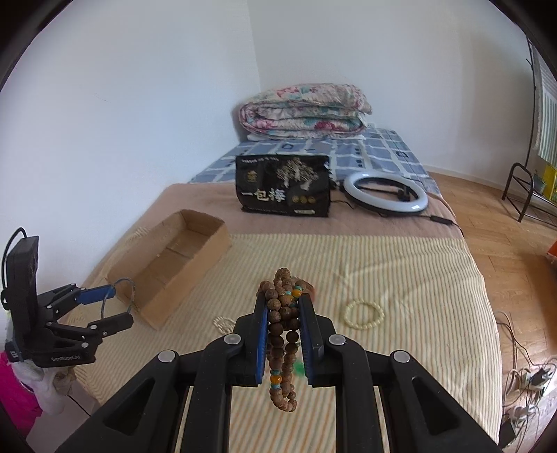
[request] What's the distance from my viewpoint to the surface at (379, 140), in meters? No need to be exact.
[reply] Around 1.06 meters
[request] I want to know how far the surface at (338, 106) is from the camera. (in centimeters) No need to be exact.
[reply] Around 92 centimeters
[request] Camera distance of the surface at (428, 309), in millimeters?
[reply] Around 283 millimeters
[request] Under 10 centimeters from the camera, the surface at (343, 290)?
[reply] No
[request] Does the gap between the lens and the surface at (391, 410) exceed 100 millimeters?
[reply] No
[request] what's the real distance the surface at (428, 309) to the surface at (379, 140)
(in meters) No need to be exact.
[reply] Around 1.10 meters
